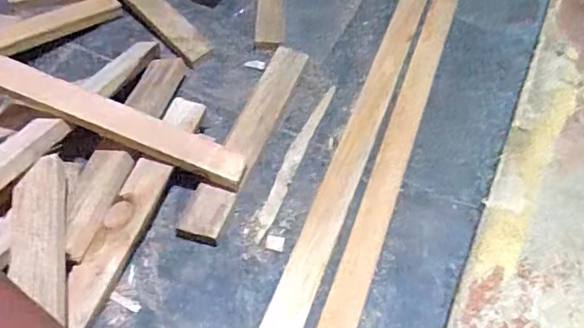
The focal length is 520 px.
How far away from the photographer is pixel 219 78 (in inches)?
25.67

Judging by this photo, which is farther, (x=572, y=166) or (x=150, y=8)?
(x=150, y=8)

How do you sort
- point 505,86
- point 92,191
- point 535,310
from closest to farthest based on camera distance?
point 535,310, point 92,191, point 505,86

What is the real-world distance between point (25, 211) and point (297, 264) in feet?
0.86

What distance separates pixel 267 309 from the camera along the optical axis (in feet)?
1.57

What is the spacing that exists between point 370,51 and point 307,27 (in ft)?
0.29

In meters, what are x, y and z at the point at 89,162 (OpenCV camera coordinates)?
(-0.218, -0.002, 0.556)

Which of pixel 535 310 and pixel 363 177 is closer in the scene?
pixel 535 310

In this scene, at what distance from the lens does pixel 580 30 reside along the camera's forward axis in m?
0.68

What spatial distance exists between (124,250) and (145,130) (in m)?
0.13

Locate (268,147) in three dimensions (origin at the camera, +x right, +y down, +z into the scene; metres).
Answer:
(-0.027, -0.018, 0.583)

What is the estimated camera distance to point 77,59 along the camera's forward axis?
68.5 centimetres

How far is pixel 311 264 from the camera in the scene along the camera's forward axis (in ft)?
1.65

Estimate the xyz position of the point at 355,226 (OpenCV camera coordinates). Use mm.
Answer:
(65, 64, 529)

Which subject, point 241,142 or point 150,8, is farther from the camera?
point 150,8

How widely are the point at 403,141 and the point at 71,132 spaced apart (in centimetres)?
36.1

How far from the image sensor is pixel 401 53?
0.66 metres

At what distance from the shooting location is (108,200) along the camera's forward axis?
1.708 ft

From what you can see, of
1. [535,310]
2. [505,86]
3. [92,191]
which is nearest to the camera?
[535,310]

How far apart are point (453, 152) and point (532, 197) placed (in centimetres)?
9.8

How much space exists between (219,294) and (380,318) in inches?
6.10

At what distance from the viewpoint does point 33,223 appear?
477 mm

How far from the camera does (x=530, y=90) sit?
62.7 cm
